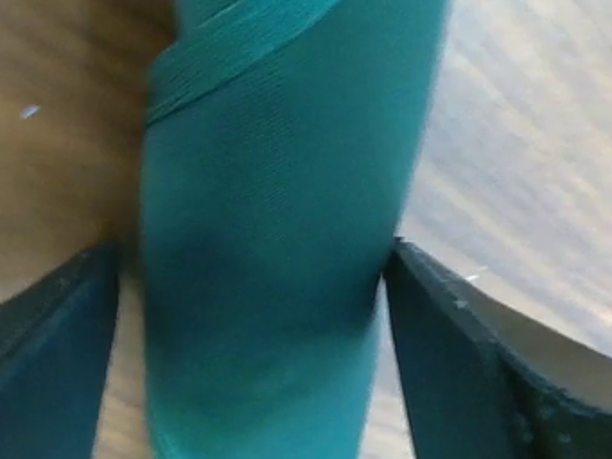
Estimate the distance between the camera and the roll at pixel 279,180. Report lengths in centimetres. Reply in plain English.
The depth of the roll at pixel 279,180 is 11.8 cm.
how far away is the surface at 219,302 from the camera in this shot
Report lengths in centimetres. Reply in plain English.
Judging by eye, the surface at 219,302 is 13.2 cm from the camera.
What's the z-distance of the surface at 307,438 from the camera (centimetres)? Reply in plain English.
The z-distance from the camera to the surface at 307,438 is 16.0 cm.
